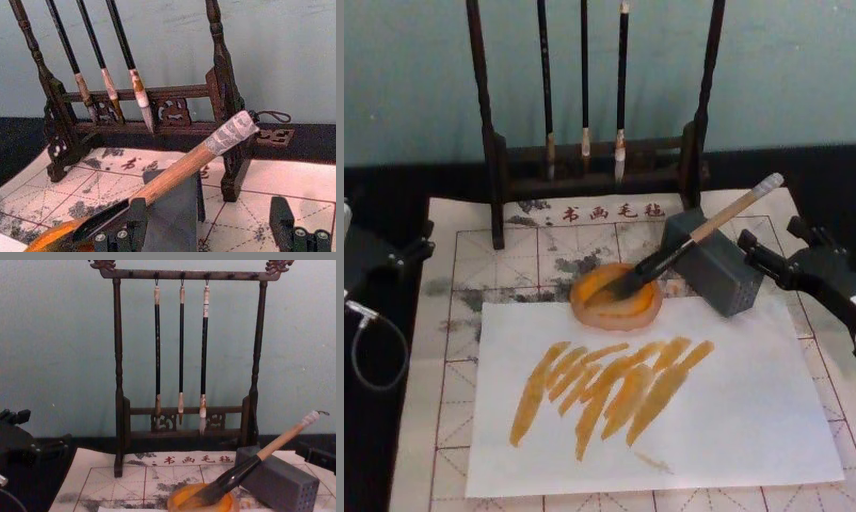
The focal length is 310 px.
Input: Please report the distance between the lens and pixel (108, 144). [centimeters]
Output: 49.5 cm
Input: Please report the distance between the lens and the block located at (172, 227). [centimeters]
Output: 21.7 cm
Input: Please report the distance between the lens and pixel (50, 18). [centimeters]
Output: 54.5 cm
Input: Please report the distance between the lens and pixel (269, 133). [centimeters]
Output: 39.7 cm
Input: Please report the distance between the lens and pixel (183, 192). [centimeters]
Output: 24.6 cm
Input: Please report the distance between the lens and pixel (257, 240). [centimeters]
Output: 26.1 cm
